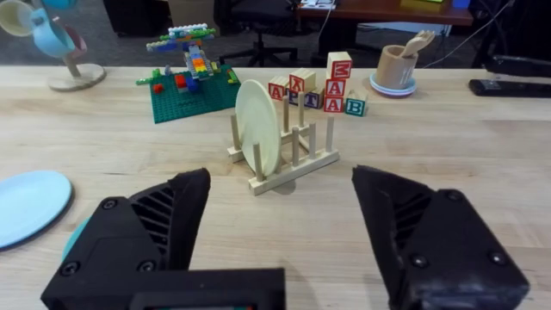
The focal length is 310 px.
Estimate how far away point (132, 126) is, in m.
0.494
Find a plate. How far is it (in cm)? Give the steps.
Location: (255, 108)
Edge pixels: (250, 80), (266, 175)
Span in pixels = √((266 - 250)² + (175 - 80)²) = 96 px
Real span ≈ 11.1 cm
Depth = focal length × real span / span in pixels = 310 × 11.1 / 96 = 35.8 cm
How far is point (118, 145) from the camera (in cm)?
45.8
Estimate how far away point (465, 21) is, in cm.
118.6
